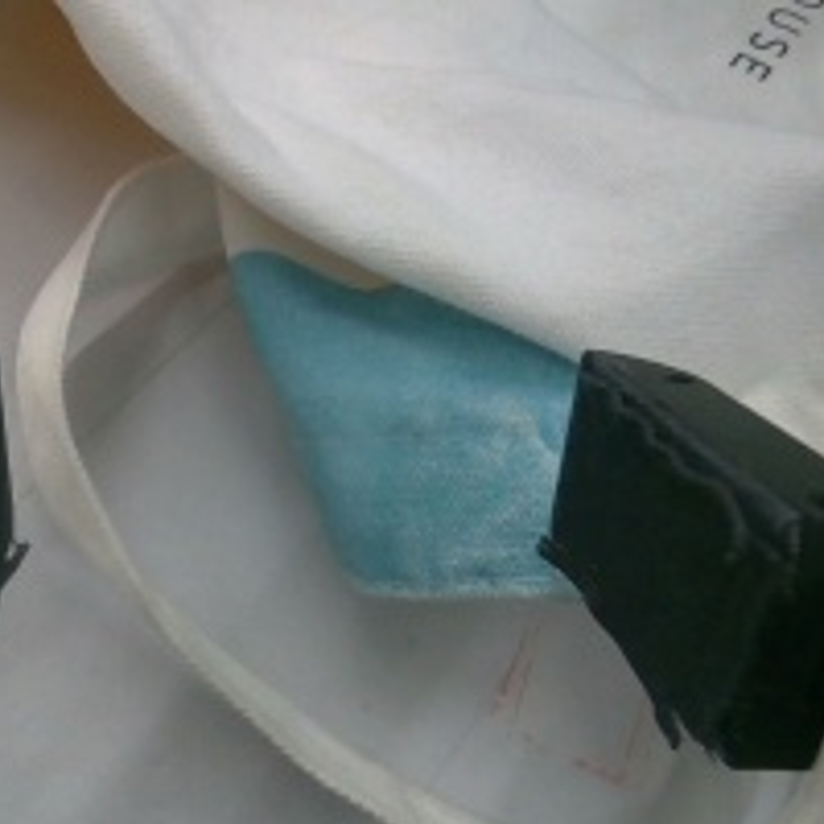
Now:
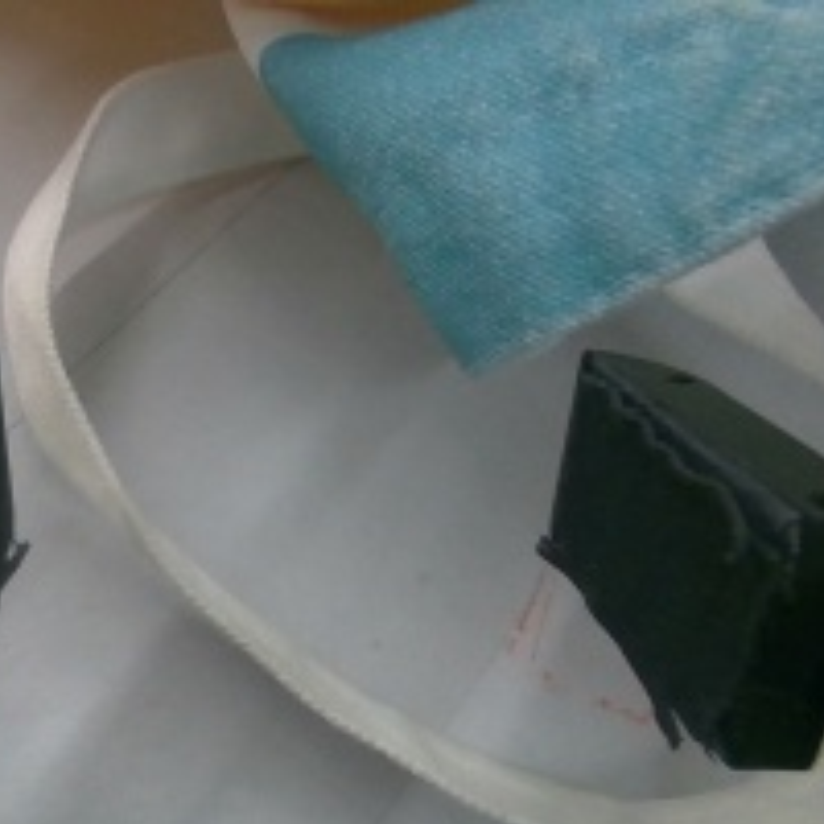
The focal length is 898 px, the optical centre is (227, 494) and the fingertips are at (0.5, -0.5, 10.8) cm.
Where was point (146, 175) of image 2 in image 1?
[152, 256]
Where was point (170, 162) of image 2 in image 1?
[174, 245]
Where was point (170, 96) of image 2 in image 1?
[173, 188]
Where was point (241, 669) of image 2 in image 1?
[239, 732]
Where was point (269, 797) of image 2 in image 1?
out of view
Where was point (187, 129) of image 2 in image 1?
[189, 216]
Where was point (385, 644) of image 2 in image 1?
[374, 707]
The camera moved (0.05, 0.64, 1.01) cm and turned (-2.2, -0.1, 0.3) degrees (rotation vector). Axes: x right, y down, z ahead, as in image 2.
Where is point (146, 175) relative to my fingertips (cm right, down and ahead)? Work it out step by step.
Match in image 1: (152, 256)
Lens distortion: small
Without the rotation = (152, 256) rotated by (2.2, 0.1, -0.3) degrees = (151, 219)
Disparity in y = 219 − 175 = 44 px
Pixels from centre = 219 − 494 = -275 px
Depth = (focal length × move down − pixels from centre × move ahead) ÷ disparity = (898 × 0.64 − (-275) × 1.01) ÷ 44 = (574.72 − (-277.75)) ÷ 44 = 852.47 ÷ 44 = 19.4 cm
Right of the camera = (x − centre x) × depth ÷ focal length = (146 − 227) × 19.4 ÷ 898 = -1.7 cm
Down from the camera = (y − centre y) × depth ÷ focal length = (175 − 494) × 19.4 ÷ 898 = -6.9 cm
From the fingertips = (right, down, depth) − fingertips = (-1.7, -6.9, 19.4) − (0.5, -0.5, 10.8) = (-2.2, -6.4, 8.6) cm
Between the fingers? no
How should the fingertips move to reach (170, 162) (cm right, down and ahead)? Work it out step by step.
Match in image 1: (174, 245)
Lens distortion: small
Without the rotation = (174, 245) rotated by (2.2, 0.1, -0.3) degrees = (174, 208)
Disparity in y = 208 − 162 = 46 px
Pixels from centre = 208 − 494 = -286 px
Depth = (focal length × move down − pixels from centre × move ahead) ÷ disparity = (898 × 0.64 − (-286) × 1.01) ÷ 46 = (574.72 − (-288.86)) ÷ 46 = 863.58 ÷ 46 = 18.8 cm
Right of the camera = (x − centre x) × depth ÷ focal length = (170 − 227) × 18.8 ÷ 898 = -1.2 cm
Down from the camera = (y − centre y) × depth ÷ focal length = (162 − 494) × 18.8 ÷ 898 = -7.0 cm
From the fingertips = (right, down, depth) − fingertips = (-1.2, -7.0, 18.8) − (0.5, -0.5, 10.8) = (-1.7, -6.5, 8.0) cm
Between the fingers? no
